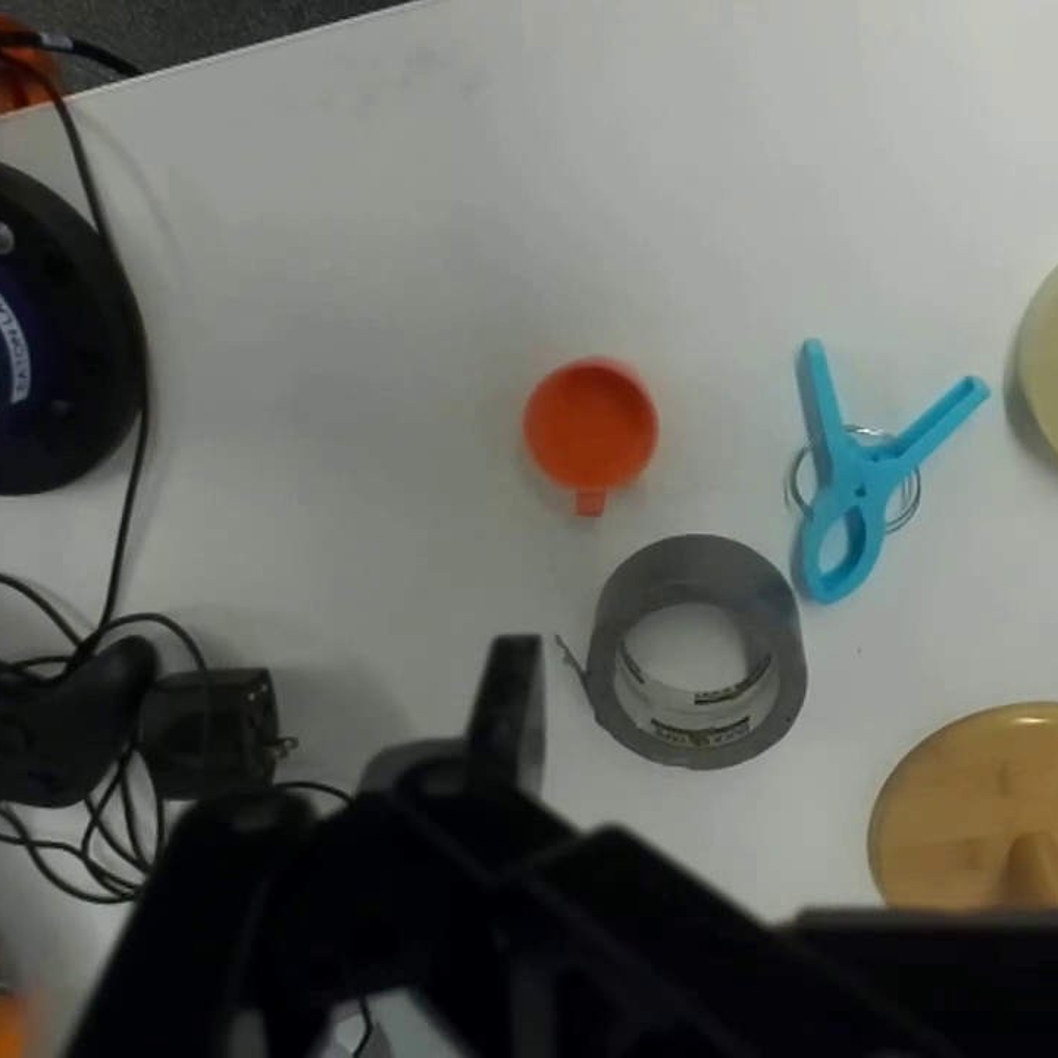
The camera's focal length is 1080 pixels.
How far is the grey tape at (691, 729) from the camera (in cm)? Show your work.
Physical size: about 11.0 cm
Edge pixels: (669, 763), (731, 541)
Size in pixels = sqrt((731 - 669)^2 + (763 - 541)^2) = 230 px
Depth = focal length * physical size / size in pixels = 1080 * 11.0 / 230 = 51.7 cm
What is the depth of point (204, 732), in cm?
52.3
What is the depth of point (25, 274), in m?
0.466
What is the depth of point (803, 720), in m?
0.559
